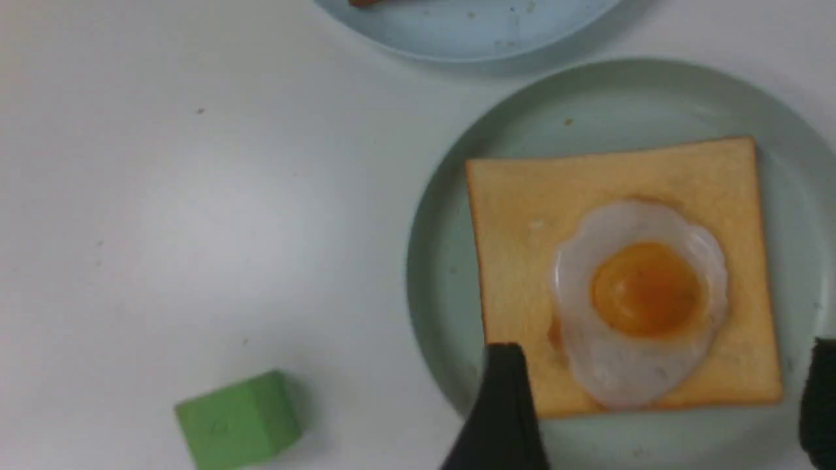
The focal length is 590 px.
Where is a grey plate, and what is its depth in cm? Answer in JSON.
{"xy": [622, 105], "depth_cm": 26.1}
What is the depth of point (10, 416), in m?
0.287
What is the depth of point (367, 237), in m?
0.274
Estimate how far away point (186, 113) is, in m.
0.285
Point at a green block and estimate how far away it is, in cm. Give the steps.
Position in the image: (239, 425)
Edge pixels: (188, 443), (291, 408)
Size in the image = sqrt((291 - 188)^2 + (443 - 408)^2) = 109 px
True size: about 4.4 cm
Distance = focal length * true size / size in the image = 590 * 4.4 / 109 = 23.8 cm
